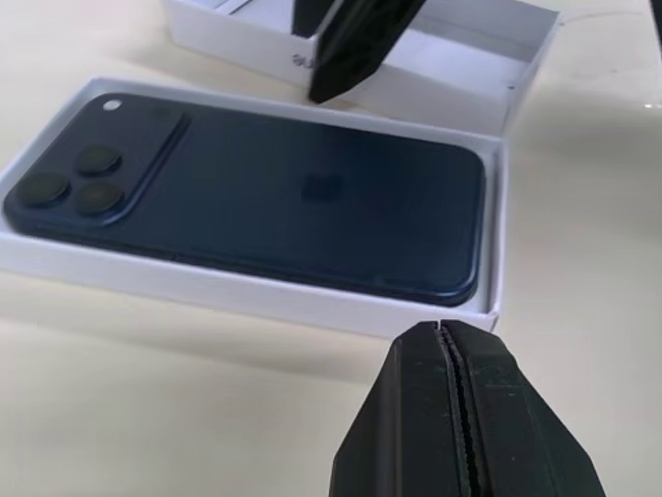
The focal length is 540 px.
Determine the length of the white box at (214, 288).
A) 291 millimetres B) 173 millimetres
B) 173 millimetres
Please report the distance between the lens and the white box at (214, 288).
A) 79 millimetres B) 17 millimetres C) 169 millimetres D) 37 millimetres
C) 169 millimetres
